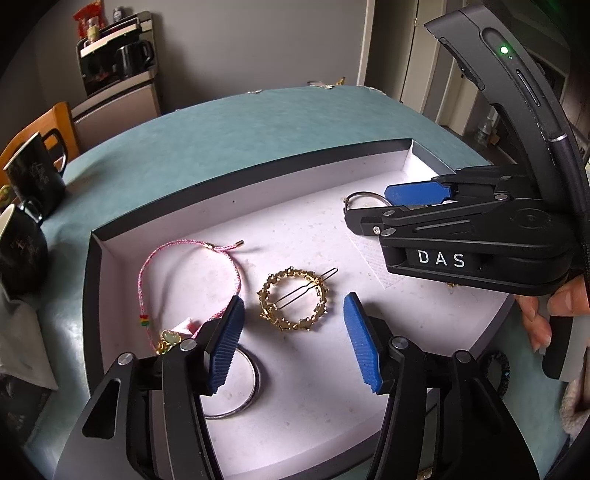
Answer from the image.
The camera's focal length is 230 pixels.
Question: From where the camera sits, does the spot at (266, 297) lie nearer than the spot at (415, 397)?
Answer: no

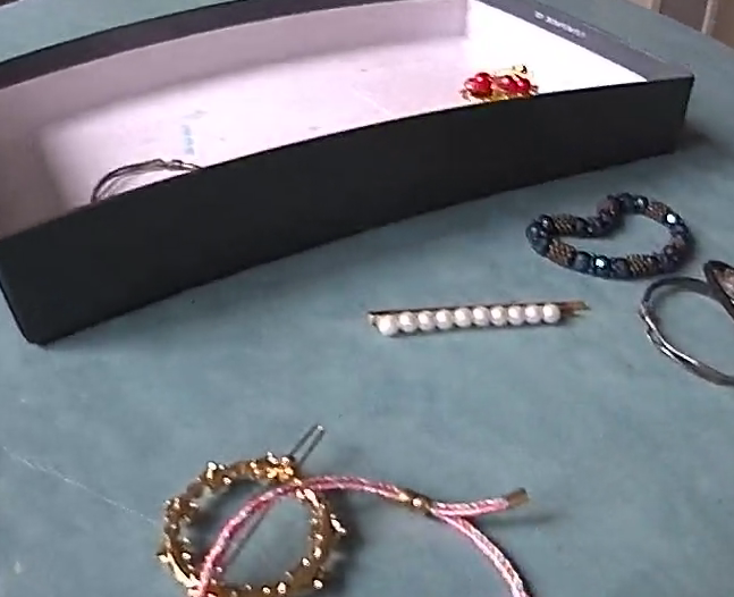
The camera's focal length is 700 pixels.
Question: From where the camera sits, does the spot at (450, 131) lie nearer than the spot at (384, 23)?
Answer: yes

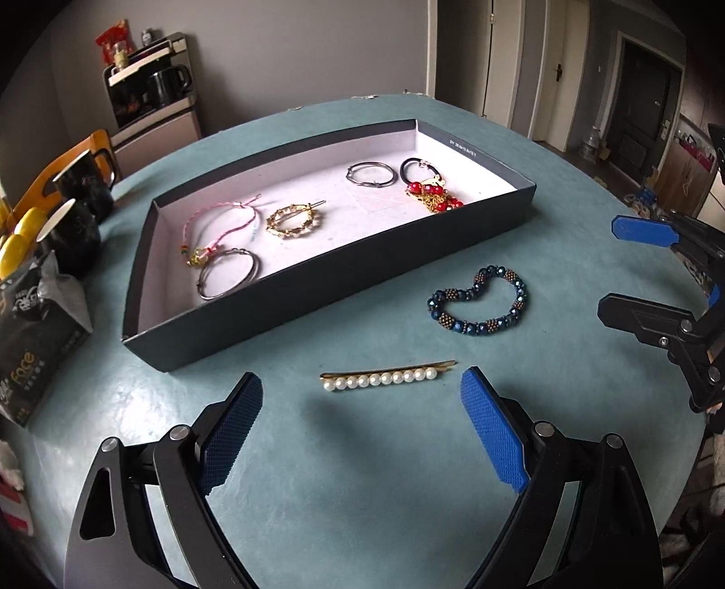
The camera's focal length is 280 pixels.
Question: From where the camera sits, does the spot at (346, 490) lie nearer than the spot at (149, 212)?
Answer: yes

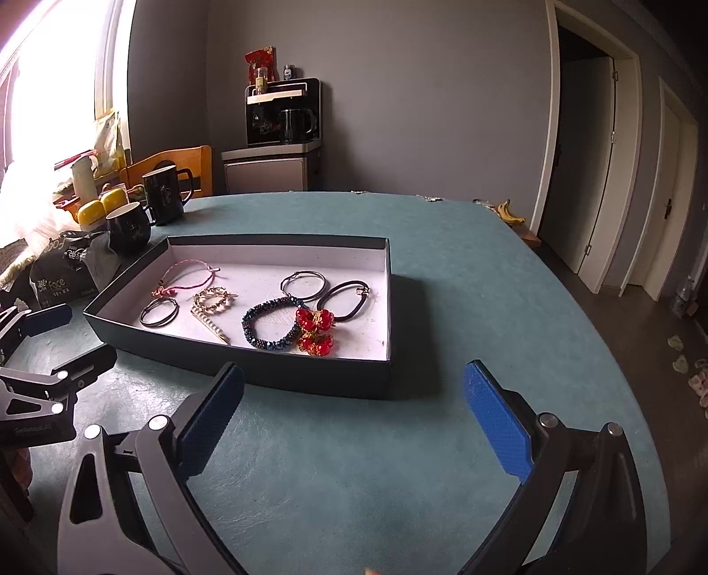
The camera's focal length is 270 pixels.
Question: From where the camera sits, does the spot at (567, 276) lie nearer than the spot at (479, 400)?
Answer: no

